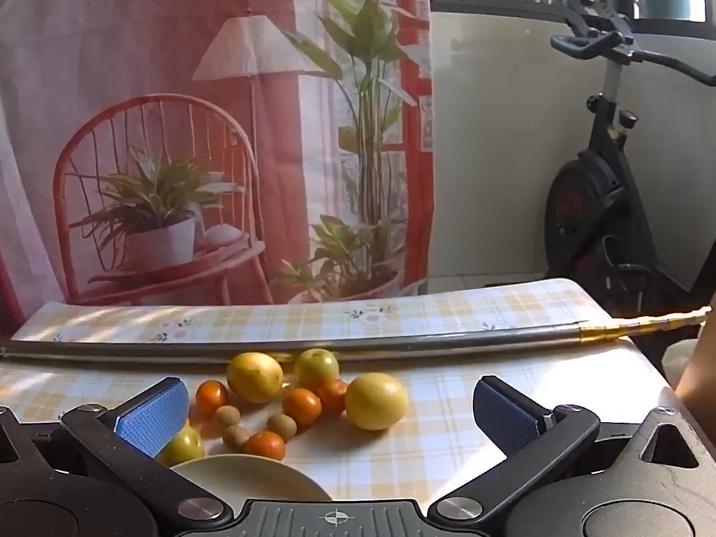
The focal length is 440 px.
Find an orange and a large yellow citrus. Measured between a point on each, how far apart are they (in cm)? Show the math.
Orange: pixel (300, 403), depth ≈ 41.7 cm
Large yellow citrus: pixel (255, 376), depth ≈ 43.4 cm
Difference in the image plane ≈ 5.2 cm
Depth difference = 43.4 - 41.7 = 1.7 cm
Total distance = sqrt(difference in the image plane^2 + depth difference^2) = sqrt(5.2^2 + 1.7^2) = 5.5 cm
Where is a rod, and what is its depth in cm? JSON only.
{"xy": [572, 334], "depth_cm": 48.1}
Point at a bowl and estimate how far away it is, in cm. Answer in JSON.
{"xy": [238, 480], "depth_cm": 35.2}
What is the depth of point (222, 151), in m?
0.813
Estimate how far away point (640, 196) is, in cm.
109.4
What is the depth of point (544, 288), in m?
0.630
